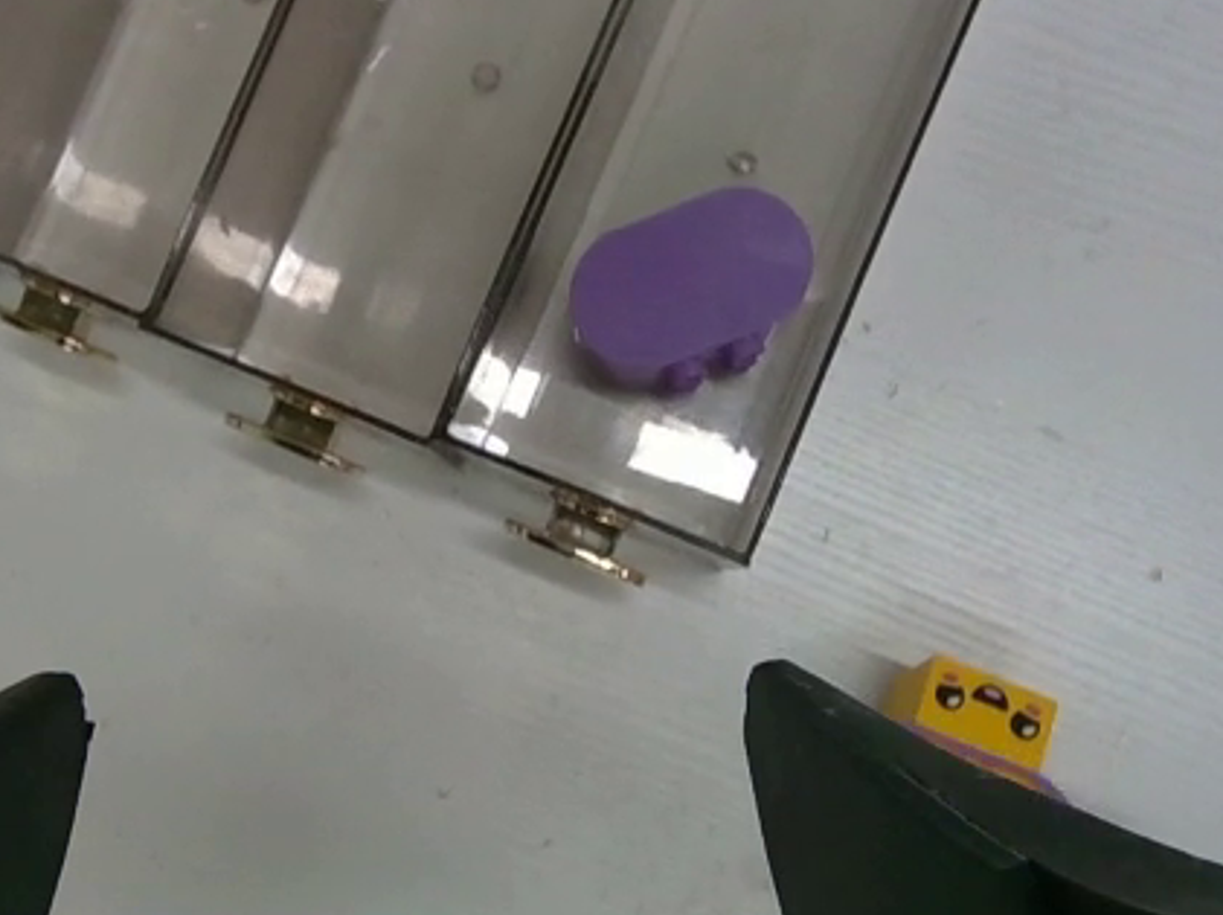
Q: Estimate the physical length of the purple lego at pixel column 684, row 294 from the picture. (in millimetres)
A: 63
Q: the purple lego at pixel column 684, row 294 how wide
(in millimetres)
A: 44
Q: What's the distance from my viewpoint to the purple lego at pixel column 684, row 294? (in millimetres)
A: 295
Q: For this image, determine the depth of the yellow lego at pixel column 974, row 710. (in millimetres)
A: 281
